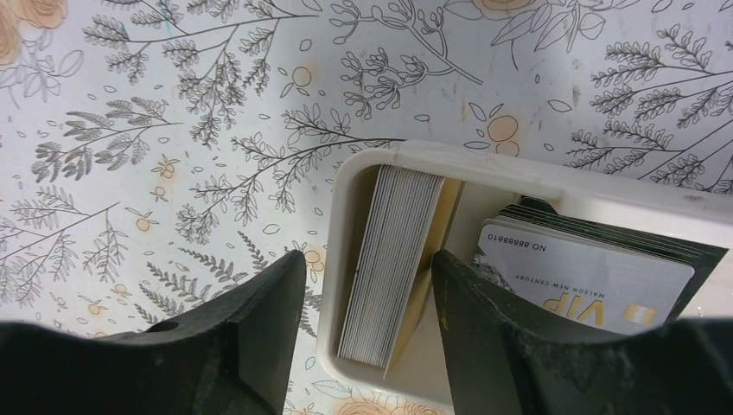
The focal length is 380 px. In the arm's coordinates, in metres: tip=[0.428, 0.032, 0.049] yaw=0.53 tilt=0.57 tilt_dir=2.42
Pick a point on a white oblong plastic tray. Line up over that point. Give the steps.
White oblong plastic tray: at (683, 213)
Going straight down, the gripper lands at: (368, 257)
Offset right in the image ≈ 0.098 m
Offset up in the image ≈ 0.029 m
Image right, in the arm's axes = (cos(yaw), sin(yaw)) = (cos(0.53), sin(0.53)) = (0.863, 0.506)
Image up, in the arm's axes = (-sin(yaw), cos(yaw)) = (-0.506, 0.863)
Move = offset right × image right + offset up × image up = 0.098 × (0.863, 0.506) + 0.029 × (-0.506, 0.863) = (0.070, 0.075) m
Target = tip + move = (0.428, 0.032) + (0.070, 0.075) = (0.498, 0.107) m
Length of the move = √(0.070² + 0.075²) = 0.103 m
Lined up already (within 0.02 m)? 0.103 ≥ 0.02, so no
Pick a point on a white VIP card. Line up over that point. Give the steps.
White VIP card: at (612, 289)
Going straight down, the gripper lands at: (368, 257)
Offset right in the image ≈ 0.101 m
Offset up in the image ≈ -0.017 m
Image right, in the arm's axes = (cos(yaw), sin(yaw)) = (cos(0.53), sin(0.53)) = (0.863, 0.506)
Image up, in the arm's axes = (-sin(yaw), cos(yaw)) = (-0.506, 0.863)
Move = offset right × image right + offset up × image up = 0.101 × (0.863, 0.506) + (-0.017) × (-0.506, 0.863) = (0.096, 0.036) m
Target = tip + move = (0.428, 0.032) + (0.096, 0.036) = (0.524, 0.068) m
Length of the move = √(0.096² + 0.036²) = 0.103 m
Lined up already (within 0.02 m)? 0.103 ≥ 0.02, so no
